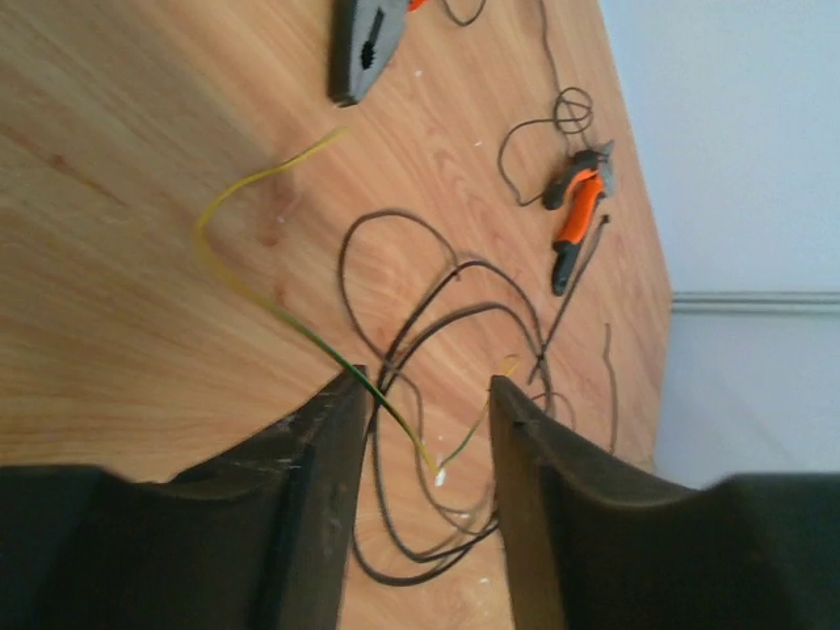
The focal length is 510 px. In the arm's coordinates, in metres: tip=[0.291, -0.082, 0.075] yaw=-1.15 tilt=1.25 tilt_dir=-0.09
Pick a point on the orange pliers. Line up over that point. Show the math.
Orange pliers: pixel (587, 183)
Spot straight below the gripper: (281, 377)
Offset right in the image ≈ 0.303 m
Offset up in the image ≈ 0.168 m
Image right, in the arm's axes = (cos(yaw), sin(yaw)) = (cos(-1.15), sin(-1.15)) = (0.408, -0.913)
Image up, in the arm's axes = (-sin(yaw), cos(yaw)) = (0.913, 0.408)
Move = offset right * image right + offset up * image up = 0.303 * (0.408, -0.913) + 0.168 * (0.913, 0.408) = (0.277, -0.208) m
Target = tip + move = (0.291, -0.082) + (0.277, -0.208) = (0.568, -0.290) m
Distance to move = sqrt(0.277^2 + (-0.208)^2) = 0.346 m
Already lined up (within 0.02 m)? 0.346 >= 0.02, so no
